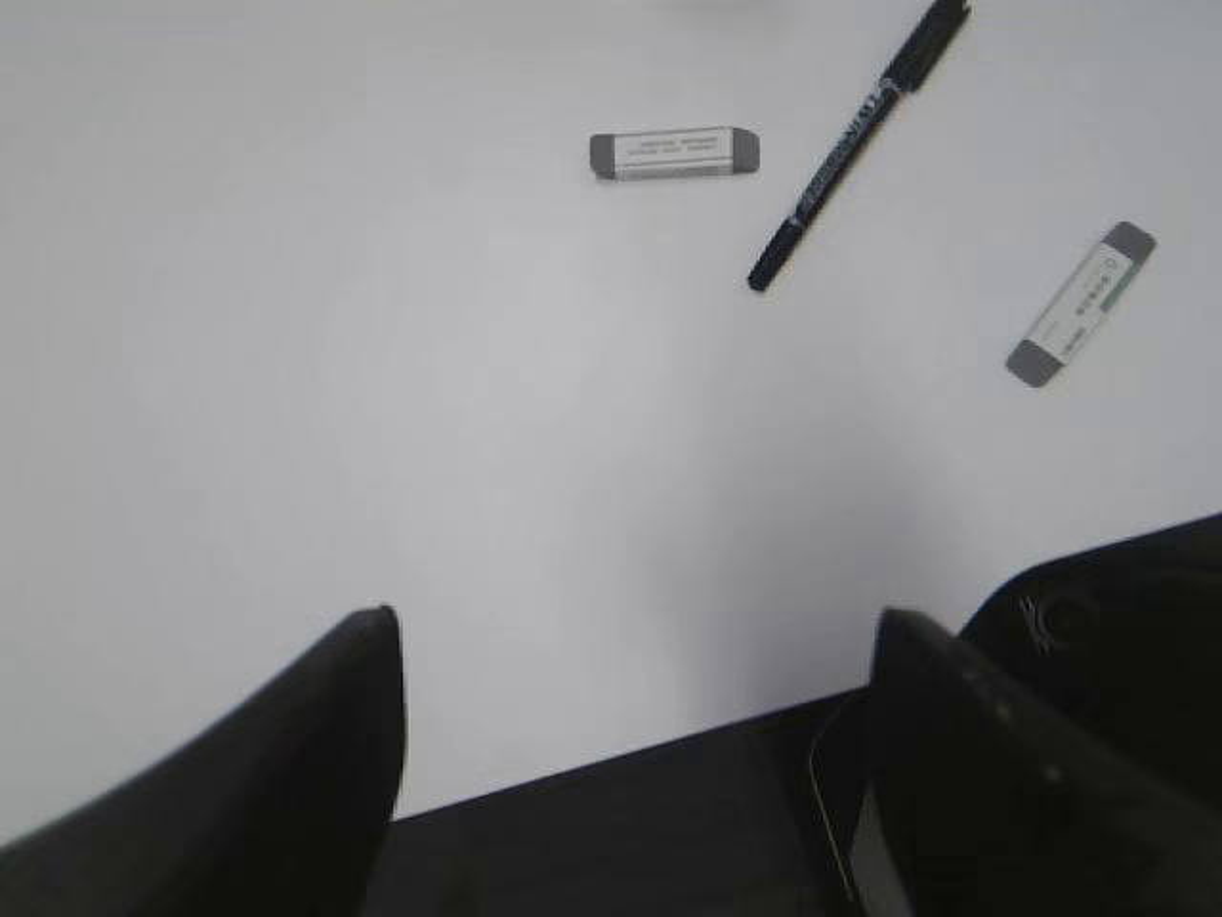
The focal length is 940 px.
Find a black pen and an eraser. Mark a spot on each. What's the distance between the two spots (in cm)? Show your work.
Black pen: pixel (927, 42), depth ~ 35.7 cm
Eraser: pixel (701, 151), depth ~ 36.1 cm
Offset in the image plane ~ 9.3 cm
Depth offset = 36.1 - 35.7 = 0.4 cm
Total distance = sqrt(offset in the image plane**2 + depth offset**2) = sqrt(9.3**2 + 0.4**2) = 9.3 cm
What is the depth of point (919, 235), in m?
0.357
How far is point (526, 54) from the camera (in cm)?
38.5
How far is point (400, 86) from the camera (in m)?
0.389
